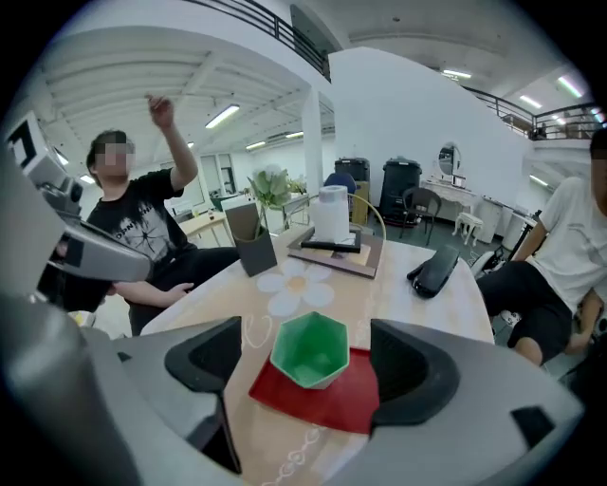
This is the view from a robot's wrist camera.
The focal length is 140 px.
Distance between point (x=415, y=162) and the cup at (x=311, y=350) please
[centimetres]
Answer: I'd say 244.4 centimetres.
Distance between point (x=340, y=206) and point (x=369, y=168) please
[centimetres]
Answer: I'd say 236.7 centimetres.
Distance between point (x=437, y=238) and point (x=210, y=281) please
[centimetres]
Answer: I'd say 248.7 centimetres.
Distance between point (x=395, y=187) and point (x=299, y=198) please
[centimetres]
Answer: I'd say 143.7 centimetres.
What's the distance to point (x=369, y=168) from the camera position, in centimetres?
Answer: About 208.0 centimetres from the camera.
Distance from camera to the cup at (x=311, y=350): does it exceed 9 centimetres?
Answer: yep
